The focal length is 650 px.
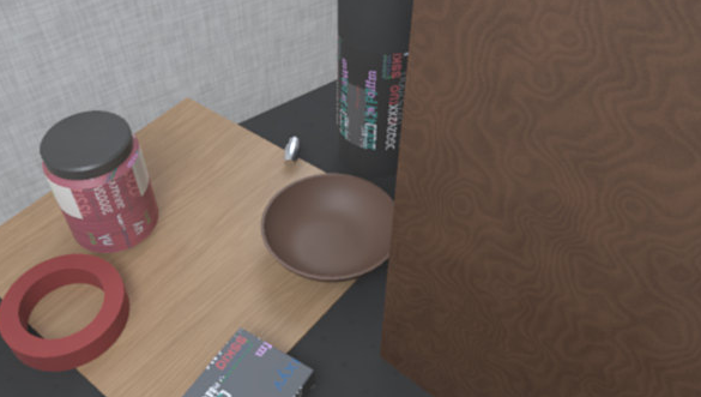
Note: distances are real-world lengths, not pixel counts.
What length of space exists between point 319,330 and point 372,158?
202mm

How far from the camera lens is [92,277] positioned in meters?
0.589

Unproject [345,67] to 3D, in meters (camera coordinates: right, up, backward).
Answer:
(-0.005, 0.125, -0.629)

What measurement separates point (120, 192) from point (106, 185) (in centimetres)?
1.8

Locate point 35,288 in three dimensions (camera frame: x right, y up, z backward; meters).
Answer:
(-0.290, -0.083, -0.577)

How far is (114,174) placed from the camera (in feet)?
1.852

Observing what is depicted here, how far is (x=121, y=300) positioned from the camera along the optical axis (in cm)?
56.2

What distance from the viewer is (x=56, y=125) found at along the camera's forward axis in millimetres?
583

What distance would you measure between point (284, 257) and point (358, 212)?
0.094 metres

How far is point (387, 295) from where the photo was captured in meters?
0.493

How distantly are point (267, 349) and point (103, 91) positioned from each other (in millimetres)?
673

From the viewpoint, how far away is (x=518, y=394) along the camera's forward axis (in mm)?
451

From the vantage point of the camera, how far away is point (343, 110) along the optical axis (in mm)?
671

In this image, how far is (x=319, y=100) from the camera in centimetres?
80.2

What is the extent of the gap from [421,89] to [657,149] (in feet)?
0.386

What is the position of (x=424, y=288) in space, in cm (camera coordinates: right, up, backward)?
(5.1, -6.2, -45.4)

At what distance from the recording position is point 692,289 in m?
0.308

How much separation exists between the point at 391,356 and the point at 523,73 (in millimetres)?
311
